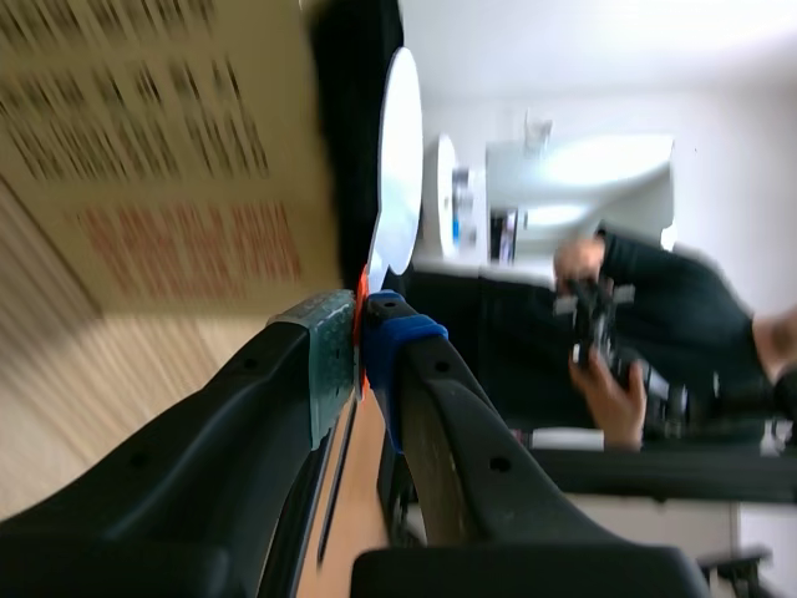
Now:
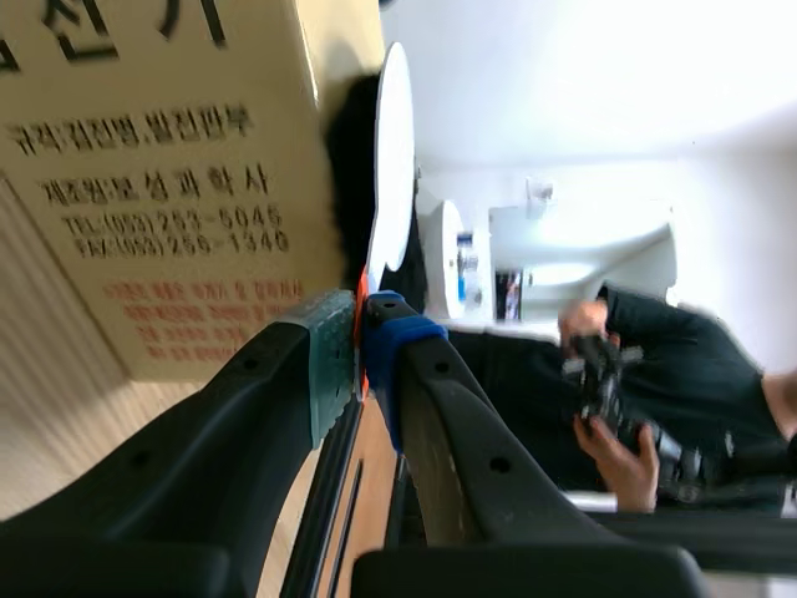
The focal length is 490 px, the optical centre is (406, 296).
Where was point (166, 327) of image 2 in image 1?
[136, 257]
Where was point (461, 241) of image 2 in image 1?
[456, 178]
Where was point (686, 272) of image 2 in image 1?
[684, 213]
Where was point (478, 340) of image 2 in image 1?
[473, 285]
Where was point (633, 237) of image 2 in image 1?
[632, 176]
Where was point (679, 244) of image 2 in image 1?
[677, 183]
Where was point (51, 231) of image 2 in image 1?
out of view
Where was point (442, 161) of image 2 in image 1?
[439, 94]
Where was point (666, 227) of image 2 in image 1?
[666, 165]
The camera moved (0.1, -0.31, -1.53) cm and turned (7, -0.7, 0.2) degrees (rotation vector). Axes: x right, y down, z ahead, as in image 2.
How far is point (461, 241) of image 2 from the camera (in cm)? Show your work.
Match in image 1: (456, 178)
Lens distortion: small
Corrected for the turn = (456, 178) rotated by (-7, 0.7, -0.2) degrees = (461, 240)
Parallax in y = 240 − 241 = -1 px, too small to triangulate
Depth by eye ≈ 250.1 cm
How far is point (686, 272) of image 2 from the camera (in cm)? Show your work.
Match in image 1: (684, 213)
Lens distortion: small
Corrected for the turn = (684, 213) rotated by (-7, 0.7, -0.2) degrees = (688, 272)
Parallax in x = 688 − 686 = 2 px, too small to triangulate
Depth by eye ≈ 228.8 cm
